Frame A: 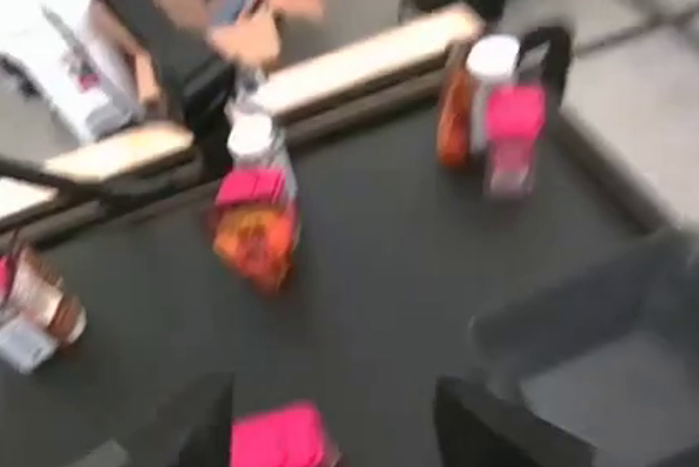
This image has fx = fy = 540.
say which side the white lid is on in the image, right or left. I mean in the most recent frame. right
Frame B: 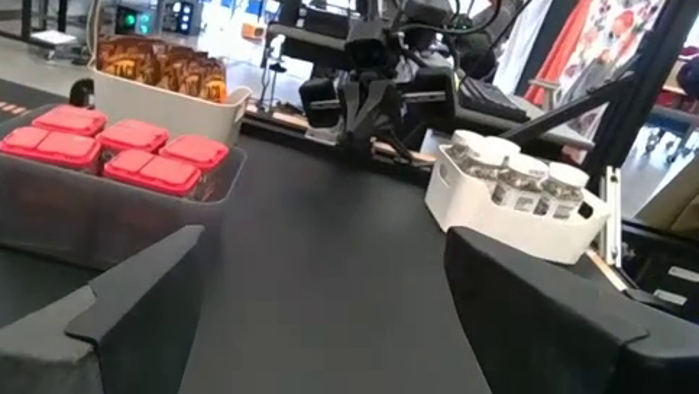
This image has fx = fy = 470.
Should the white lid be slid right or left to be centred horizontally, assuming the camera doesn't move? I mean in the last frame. left
